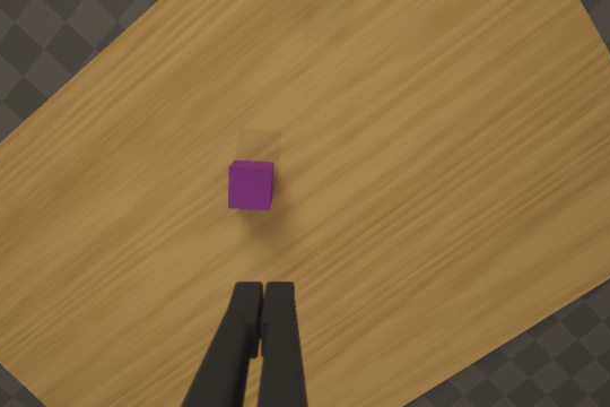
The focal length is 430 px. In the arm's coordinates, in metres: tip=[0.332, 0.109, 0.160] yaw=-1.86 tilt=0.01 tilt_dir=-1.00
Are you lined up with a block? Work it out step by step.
Block: at (250, 184)
Spot straight below the gripper: (277, 206)
Gap right in the picture ≈ -0.012 m
Gap up in the picture ≈ 0.017 m
Picture right, in the arm's axes = (cos(yaw), sin(yaw)) = (cos(-1.86), sin(-1.86)) = (-0.285, -0.958)
Picture up, in the arm's axes = (-sin(yaw), cos(yaw)) = (0.958, -0.285)
Move = gap right · picture right + gap up · picture up = -0.012 · (-0.285, -0.958) + 0.017 · (0.958, -0.285) = (0.020, 0.007) m
Target = tip + move = (0.332, 0.109) + (0.020, 0.007) = (0.352, 0.116) m
Distance to move = √(0.020² + 0.007²) = 0.021 m
Lined up (within 0.02 m)? 0.021 ≥ 0.02, so no
